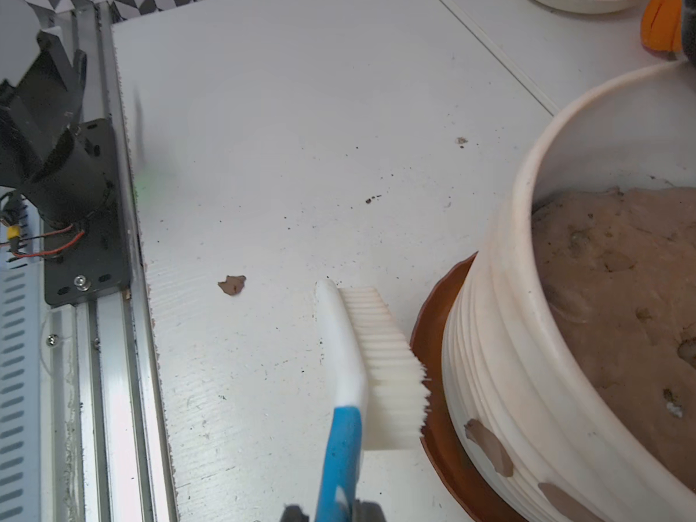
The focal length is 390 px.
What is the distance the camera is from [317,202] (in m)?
0.360

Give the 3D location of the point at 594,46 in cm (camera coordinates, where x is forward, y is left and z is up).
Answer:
(46.2, -25.5, 21.0)

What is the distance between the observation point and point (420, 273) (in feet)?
1.092

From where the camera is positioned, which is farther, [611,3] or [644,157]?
[611,3]

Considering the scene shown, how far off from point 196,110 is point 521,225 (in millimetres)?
365

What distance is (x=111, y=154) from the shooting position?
360mm

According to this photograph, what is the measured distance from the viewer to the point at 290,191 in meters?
0.365

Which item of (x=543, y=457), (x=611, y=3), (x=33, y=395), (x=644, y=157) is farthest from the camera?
(x=611, y=3)

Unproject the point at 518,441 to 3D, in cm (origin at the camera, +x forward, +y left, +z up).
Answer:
(16.4, -6.9, -7.0)

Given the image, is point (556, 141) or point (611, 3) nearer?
point (556, 141)

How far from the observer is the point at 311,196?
0.363 m

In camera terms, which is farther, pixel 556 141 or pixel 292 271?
pixel 292 271

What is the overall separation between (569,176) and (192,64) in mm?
400

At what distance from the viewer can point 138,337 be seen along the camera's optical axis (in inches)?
11.51

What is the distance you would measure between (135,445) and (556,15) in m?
0.584

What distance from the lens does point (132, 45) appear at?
452mm

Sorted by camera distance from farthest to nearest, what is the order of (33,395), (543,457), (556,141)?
(33,395) > (556,141) > (543,457)

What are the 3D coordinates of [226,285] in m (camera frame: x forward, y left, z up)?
(0.315, 0.102, -0.020)

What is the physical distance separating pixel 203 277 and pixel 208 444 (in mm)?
126

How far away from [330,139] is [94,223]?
0.762 feet

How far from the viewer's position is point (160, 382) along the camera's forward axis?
0.915ft

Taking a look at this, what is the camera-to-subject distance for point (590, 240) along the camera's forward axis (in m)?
0.214

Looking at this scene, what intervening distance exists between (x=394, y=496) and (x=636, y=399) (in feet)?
0.498
